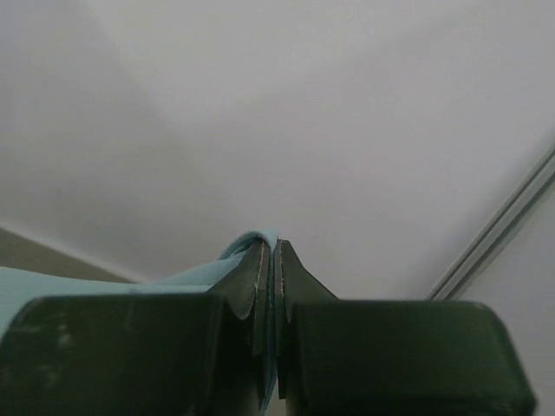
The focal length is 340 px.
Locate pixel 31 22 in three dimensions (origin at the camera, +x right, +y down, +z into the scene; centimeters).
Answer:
(-39.8, -29.9, 54.3)

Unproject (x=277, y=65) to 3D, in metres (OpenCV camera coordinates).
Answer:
(-0.003, -0.210, 0.500)

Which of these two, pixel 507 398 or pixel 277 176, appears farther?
pixel 277 176

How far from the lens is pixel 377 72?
0.476m

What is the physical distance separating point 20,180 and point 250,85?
0.559 meters

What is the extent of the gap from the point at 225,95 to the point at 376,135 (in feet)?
0.801

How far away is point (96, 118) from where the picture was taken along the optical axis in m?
0.605

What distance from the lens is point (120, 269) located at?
0.791 m

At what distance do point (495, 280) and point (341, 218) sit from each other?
0.251 metres

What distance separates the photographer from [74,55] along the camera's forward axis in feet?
1.825

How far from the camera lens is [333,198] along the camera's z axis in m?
0.588

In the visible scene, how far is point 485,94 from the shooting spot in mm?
458

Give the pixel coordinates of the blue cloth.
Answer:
(238, 251)

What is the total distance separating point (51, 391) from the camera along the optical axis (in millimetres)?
29

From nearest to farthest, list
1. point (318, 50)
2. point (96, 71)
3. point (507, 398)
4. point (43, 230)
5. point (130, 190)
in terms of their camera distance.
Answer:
point (507, 398) < point (318, 50) < point (96, 71) < point (130, 190) < point (43, 230)

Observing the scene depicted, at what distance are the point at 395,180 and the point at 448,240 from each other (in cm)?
14.7

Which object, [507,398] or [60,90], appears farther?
[60,90]

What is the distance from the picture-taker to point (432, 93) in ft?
1.553
